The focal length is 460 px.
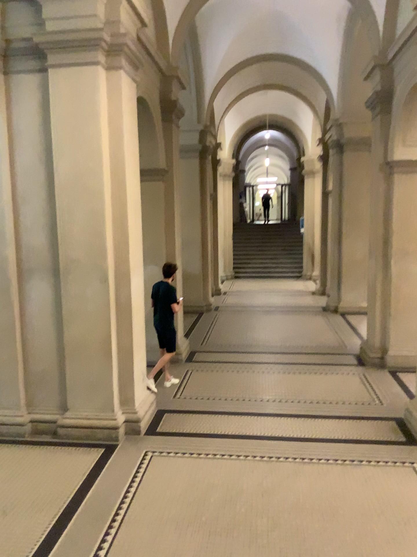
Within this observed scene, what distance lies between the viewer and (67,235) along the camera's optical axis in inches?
190

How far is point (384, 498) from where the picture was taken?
393 cm

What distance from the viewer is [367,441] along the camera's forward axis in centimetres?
494

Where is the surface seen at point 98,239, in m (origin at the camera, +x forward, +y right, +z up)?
(4.89, -1.18, 0.40)

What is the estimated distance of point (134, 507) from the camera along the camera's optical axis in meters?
3.84

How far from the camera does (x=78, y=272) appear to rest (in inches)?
192

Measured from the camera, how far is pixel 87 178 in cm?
484

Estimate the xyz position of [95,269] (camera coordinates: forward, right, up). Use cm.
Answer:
(491, -121, 8)

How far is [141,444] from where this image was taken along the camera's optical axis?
16.1 ft

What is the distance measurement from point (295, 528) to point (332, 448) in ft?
4.65

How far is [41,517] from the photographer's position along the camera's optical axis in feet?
12.2

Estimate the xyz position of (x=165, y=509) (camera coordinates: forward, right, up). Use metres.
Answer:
(3.81, -0.37, -1.92)

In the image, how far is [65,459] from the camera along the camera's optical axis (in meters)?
4.65

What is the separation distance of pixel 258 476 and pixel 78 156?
365 centimetres
